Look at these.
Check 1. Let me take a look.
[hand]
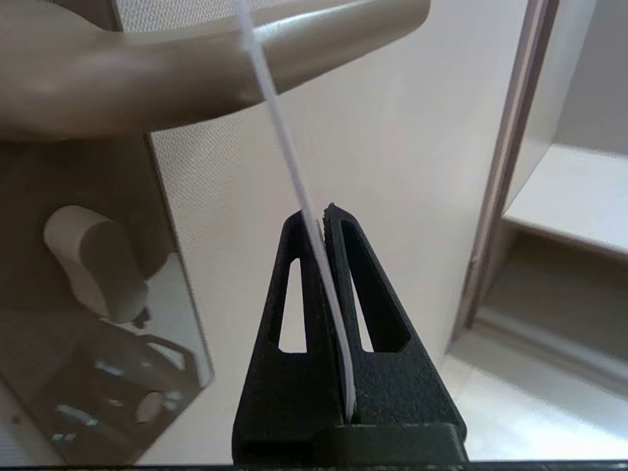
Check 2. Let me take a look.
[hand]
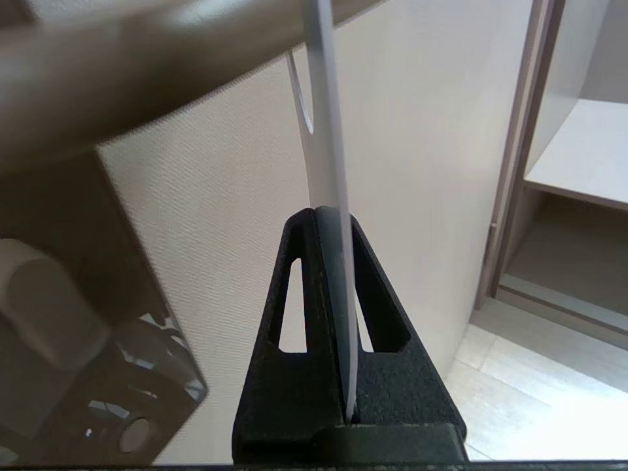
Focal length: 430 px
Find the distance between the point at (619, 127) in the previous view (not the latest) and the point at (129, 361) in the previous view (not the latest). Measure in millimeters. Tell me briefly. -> Just about 1430 mm.
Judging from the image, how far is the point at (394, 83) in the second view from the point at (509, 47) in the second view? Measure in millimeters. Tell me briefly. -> Just about 402 mm.
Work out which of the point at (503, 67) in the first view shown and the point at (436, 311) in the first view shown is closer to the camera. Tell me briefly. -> The point at (503, 67) in the first view shown is the nearer one.
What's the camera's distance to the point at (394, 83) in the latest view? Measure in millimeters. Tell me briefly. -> I'd estimate 408 mm.
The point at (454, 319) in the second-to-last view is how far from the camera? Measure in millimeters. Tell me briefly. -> 1151 mm or so.
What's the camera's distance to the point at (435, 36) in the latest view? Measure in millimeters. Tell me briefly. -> Depth: 457 mm.
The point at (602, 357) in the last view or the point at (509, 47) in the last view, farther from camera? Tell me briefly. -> I think the point at (602, 357) in the last view.
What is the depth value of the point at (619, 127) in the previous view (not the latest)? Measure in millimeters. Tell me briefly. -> Maybe 1236 mm.
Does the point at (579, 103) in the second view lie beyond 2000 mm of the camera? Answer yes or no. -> no
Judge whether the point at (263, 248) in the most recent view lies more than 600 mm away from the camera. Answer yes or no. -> no
